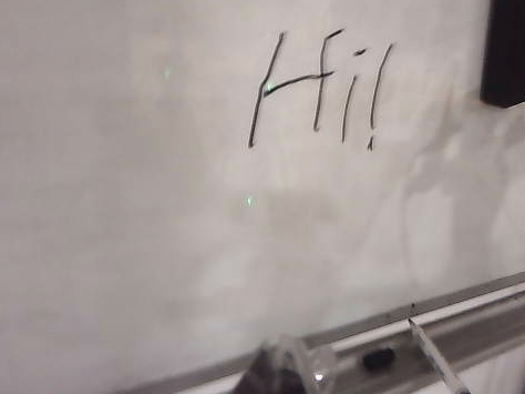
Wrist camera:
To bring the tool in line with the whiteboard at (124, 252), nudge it left.
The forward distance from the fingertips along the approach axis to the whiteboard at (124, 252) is 22.1 centimetres.
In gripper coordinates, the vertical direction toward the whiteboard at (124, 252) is down.
